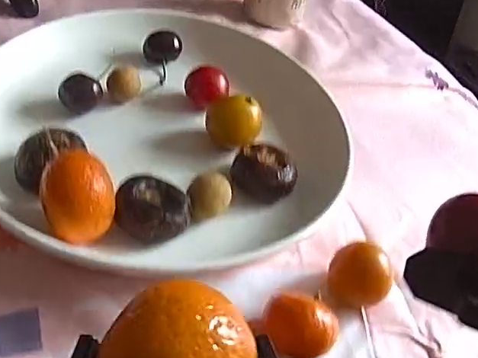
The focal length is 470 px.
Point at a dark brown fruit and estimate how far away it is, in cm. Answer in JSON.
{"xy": [262, 171], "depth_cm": 27.0}
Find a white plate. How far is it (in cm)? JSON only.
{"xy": [156, 133], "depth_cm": 31.1}
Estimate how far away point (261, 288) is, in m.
0.25
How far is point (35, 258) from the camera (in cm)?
24.1
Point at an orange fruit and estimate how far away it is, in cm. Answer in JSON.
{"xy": [178, 356], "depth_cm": 9.6}
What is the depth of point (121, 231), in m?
0.25
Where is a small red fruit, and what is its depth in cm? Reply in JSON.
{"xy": [207, 85], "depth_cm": 31.1}
